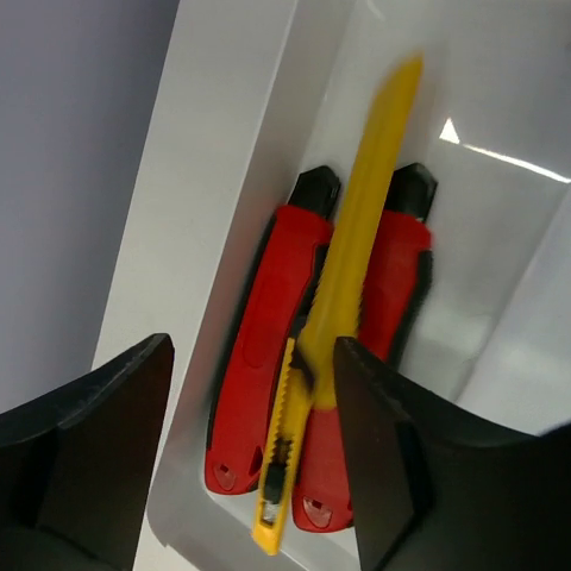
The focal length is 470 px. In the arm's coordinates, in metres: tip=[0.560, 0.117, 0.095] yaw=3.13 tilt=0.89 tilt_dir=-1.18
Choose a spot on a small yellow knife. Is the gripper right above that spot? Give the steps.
Small yellow knife: pixel (305, 383)
Spot straight below the gripper: (301, 327)
Offset right in the image ≈ 0.001 m
Offset up in the image ≈ -0.023 m
Image right, in the arm's axes = (cos(yaw), sin(yaw)) = (cos(3.13), sin(3.13)) = (-1.000, 0.012)
Image up, in the arm's axes = (-sin(yaw), cos(yaw)) = (-0.012, -1.000)
Move = offset right * image right + offset up * image up = 0.001 * (-1.000, 0.012) + (-0.023) * (-0.012, -1.000) = (-0.001, 0.023) m
New position = tip + move = (0.560, 0.117) + (-0.001, 0.023) = (0.559, 0.140) m
Distance to move = sqrt((-0.001)^2 + 0.023^2) = 0.023 m
Lined up (within 0.02 m)? 0.023 >= 0.02, so no
